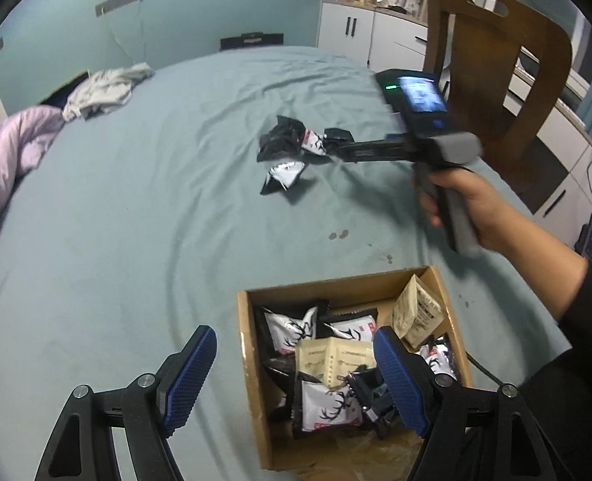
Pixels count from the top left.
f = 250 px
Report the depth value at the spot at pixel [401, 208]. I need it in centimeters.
32.8 centimeters
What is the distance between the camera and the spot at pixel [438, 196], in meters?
0.228 meters
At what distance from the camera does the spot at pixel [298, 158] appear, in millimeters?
366 millimeters
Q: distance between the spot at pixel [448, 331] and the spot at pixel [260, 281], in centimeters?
18.9 centimeters
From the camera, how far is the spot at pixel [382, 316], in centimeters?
24.8 centimeters
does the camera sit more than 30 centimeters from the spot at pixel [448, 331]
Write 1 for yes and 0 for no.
0
